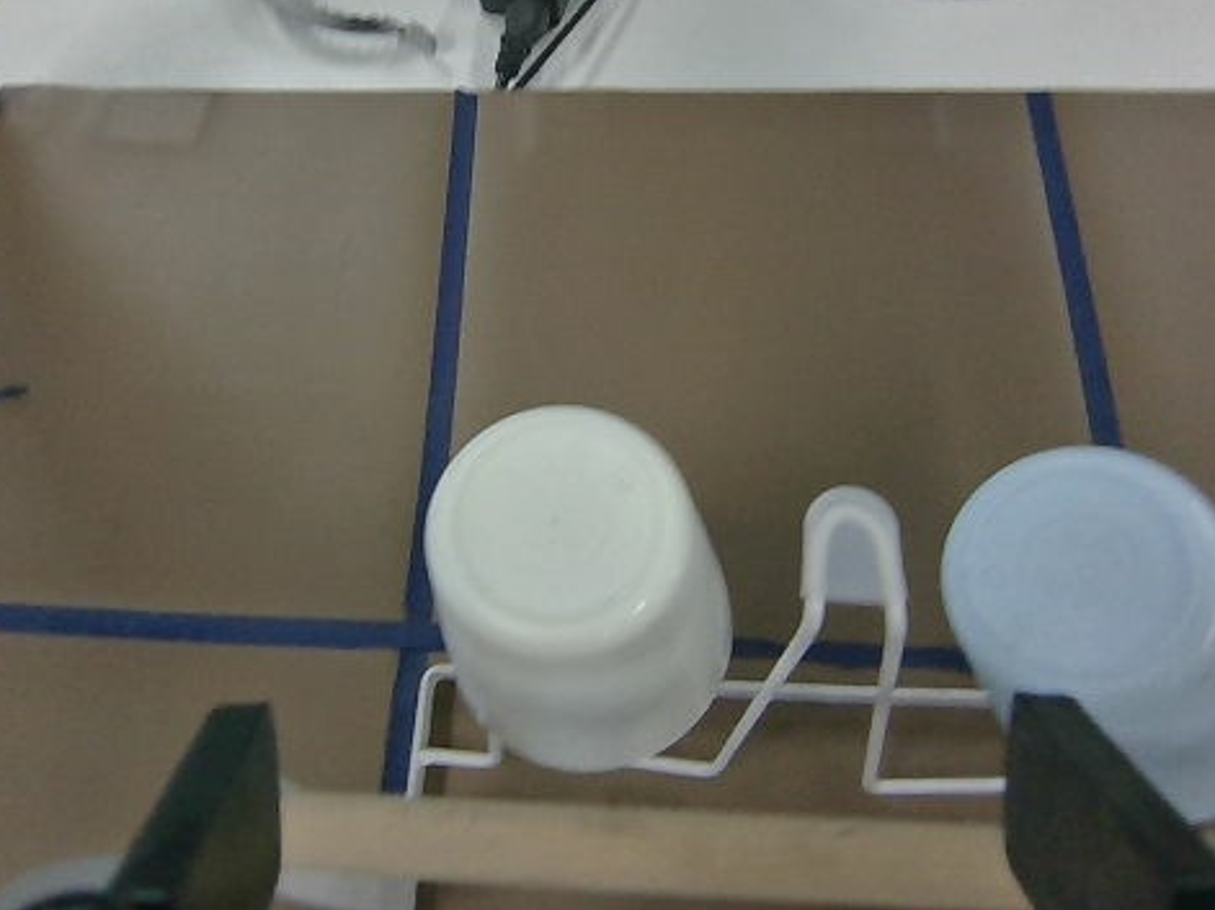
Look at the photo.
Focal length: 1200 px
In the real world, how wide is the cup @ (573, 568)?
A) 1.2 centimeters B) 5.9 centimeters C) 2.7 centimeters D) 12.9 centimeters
B
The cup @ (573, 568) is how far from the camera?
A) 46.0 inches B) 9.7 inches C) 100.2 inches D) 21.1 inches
B
